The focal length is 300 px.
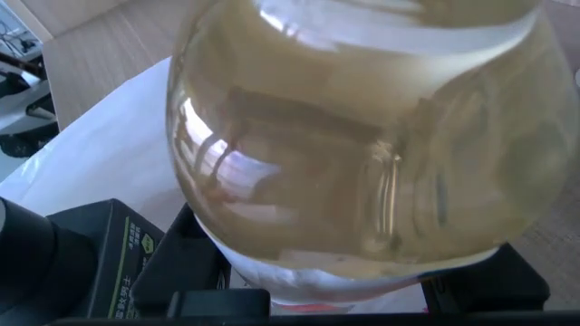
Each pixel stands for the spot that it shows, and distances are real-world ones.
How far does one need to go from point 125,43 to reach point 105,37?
5.2cm

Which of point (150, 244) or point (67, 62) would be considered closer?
point (150, 244)

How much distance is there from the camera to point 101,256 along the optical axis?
10.9cm

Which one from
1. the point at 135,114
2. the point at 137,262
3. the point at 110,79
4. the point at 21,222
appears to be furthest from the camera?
the point at 110,79

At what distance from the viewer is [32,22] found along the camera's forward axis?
17.58 inches

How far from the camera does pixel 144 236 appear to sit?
0.14 metres

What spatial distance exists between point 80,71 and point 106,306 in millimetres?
381

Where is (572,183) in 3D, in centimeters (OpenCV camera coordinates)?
(16.3, 1.2, 16.7)

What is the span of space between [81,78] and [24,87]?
44.74 inches

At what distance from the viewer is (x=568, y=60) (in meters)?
0.23

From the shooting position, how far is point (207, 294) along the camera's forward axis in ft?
0.21

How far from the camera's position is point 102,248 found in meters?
0.11

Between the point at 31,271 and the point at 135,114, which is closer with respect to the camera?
the point at 31,271

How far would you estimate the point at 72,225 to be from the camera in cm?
11.9

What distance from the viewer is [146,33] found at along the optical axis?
0.42 metres

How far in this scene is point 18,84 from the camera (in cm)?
116.0

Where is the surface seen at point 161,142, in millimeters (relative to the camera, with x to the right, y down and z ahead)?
(-90, -14, 211)

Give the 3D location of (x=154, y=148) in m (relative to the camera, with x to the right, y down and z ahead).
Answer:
(-0.094, -0.009, 0.208)

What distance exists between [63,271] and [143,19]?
0.46m

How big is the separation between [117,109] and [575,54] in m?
0.35

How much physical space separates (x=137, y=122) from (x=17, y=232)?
0.14 m

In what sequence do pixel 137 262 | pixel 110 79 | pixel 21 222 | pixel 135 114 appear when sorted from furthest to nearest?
pixel 110 79 > pixel 135 114 > pixel 137 262 > pixel 21 222

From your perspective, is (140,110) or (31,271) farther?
(140,110)
